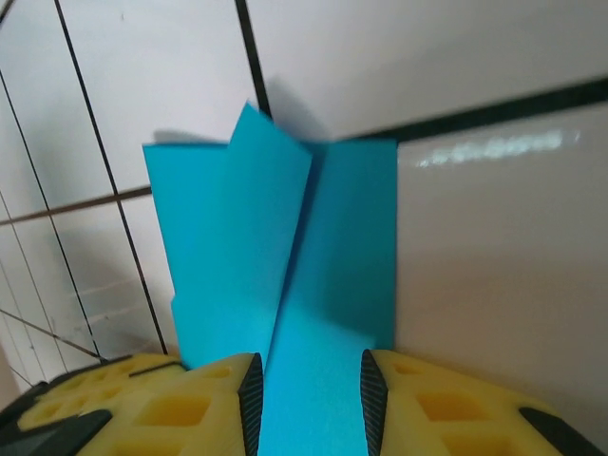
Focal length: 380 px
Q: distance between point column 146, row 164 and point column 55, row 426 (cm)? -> 9.8 cm
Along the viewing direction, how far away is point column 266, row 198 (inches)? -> 3.9 in
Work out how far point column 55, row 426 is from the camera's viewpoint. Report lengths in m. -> 0.131 m
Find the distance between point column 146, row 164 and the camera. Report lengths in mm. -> 136 mm
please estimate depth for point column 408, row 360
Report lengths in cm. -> 8.0 cm
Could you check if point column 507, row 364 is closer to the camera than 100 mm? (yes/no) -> yes
